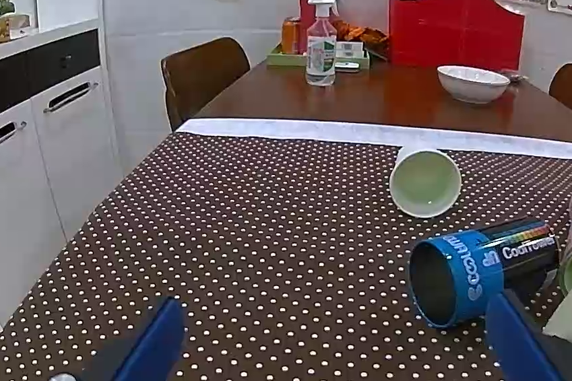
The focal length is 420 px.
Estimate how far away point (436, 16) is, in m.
1.13
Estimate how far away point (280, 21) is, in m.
1.35
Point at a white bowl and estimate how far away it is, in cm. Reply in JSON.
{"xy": [473, 86], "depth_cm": 83.2}
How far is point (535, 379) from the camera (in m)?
0.08
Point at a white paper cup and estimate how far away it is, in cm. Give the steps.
Position in the image: (425, 180)
Opposite edges: (389, 180), (460, 185)
Apparent size = √((460 − 389)² + (185 − 180)²) = 71 px
Real size ≈ 7.6 cm
Distance = focal length × real size / apparent size = 420 × 7.6 / 71 = 45.0 cm
